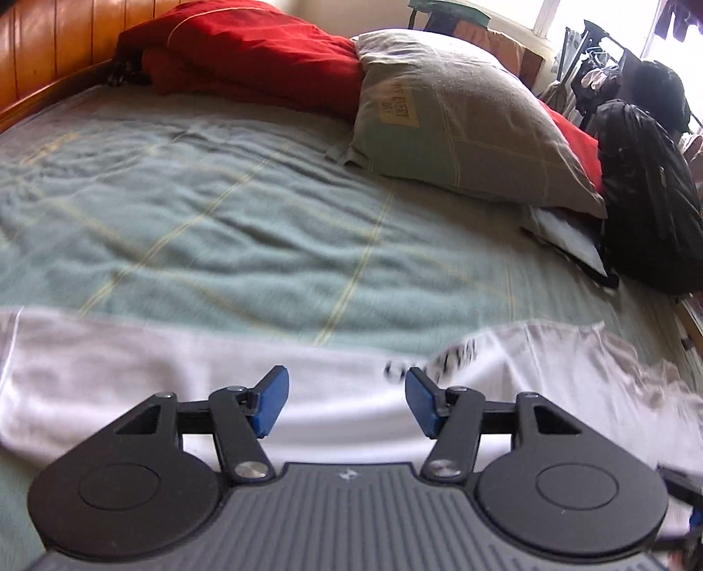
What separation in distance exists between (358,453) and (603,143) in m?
0.714

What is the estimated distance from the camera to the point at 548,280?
1.180ft

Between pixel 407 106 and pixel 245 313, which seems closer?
pixel 245 313

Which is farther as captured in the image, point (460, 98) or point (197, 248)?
point (460, 98)

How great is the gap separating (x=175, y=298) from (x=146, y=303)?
0.022 metres

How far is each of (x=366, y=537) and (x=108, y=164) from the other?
456 millimetres

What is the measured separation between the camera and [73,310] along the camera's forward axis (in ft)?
0.580

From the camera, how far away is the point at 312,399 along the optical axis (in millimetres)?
191

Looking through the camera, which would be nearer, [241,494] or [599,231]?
[241,494]

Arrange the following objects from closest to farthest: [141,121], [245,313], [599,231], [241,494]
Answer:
[241,494], [245,313], [141,121], [599,231]

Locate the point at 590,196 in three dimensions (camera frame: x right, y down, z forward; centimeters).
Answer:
(40.5, -16.7, 41.9)

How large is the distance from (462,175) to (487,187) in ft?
0.142

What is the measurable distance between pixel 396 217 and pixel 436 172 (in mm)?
128

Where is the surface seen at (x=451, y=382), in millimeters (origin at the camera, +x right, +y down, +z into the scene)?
(76, 63, 227)

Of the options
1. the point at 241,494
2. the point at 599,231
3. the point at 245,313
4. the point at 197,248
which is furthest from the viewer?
the point at 599,231

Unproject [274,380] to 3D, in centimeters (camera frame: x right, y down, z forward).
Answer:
(-2.7, 3.1, 11.6)

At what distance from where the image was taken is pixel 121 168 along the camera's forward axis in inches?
12.08

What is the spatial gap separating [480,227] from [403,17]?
6.575ft

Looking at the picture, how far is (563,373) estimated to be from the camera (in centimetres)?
25.7

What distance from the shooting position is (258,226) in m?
0.289

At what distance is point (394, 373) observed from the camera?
0.220 metres

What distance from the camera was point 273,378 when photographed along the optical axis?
11.7 cm

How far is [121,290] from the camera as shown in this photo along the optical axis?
0.201 meters
